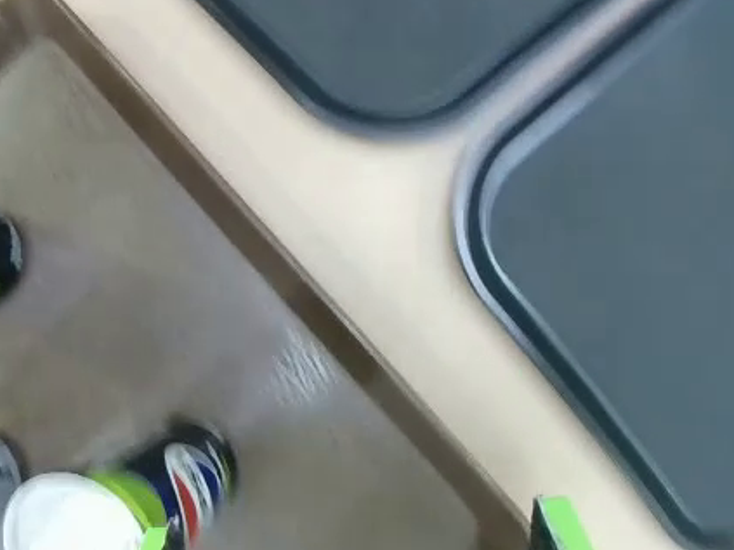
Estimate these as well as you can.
Input: What distance is there between the surface at <94, 535> and the surface at <618, 233>? Use a full sentence.
Output: The surface at <94, 535> and the surface at <618, 233> sit about 24.7 centimetres from each other.
Input: distance the surface at <495, 250> and the surface at <568, 316>
Use a full sentence.
Output: Taking depth into account, the surface at <495, 250> and the surface at <568, 316> are 4.5 centimetres apart.
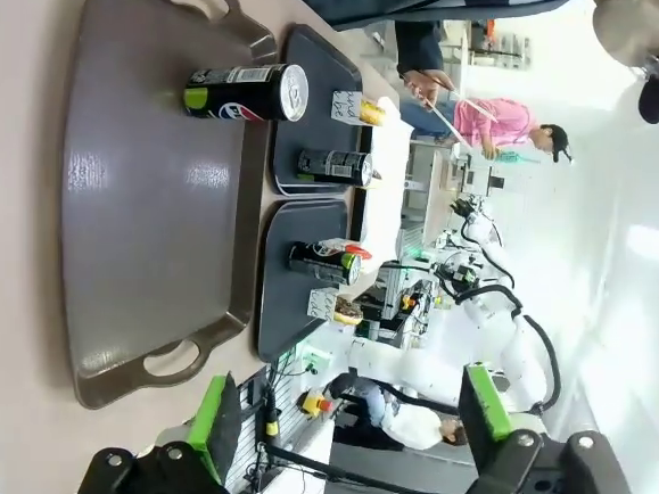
Input: What distance is there between the surface at <3, 154> and the surface at <294, 492>? Use a full sentence.
Output: The surface at <3, 154> and the surface at <294, 492> sit about 136.3 centimetres from each other.
Input: distance the surface at <577, 189> and the surface at <609, 269>
Use a full sentence.
Output: Taking depth into account, the surface at <577, 189> and the surface at <609, 269> are 101.2 centimetres apart.
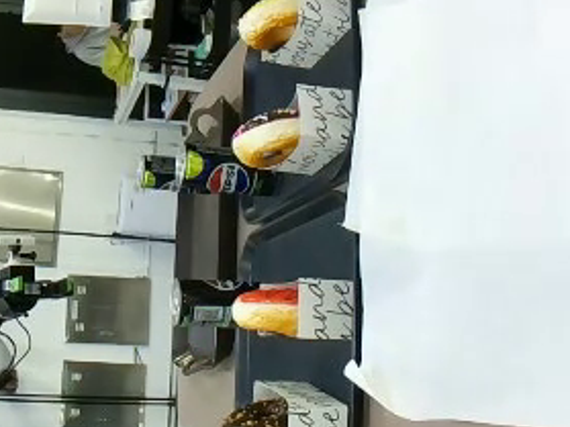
Input: What distance is there between the surface at <501, 193> and the surface at <264, 191>? Use a full sentence.
Output: The surface at <501, 193> and the surface at <264, 191> sit about 49.5 centimetres from each other.
Input: distance the surface at <119, 307> and the surface at <258, 417>
Use a full sentence.
Output: Taking depth into account, the surface at <119, 307> and the surface at <258, 417> are 312.7 centimetres apart.
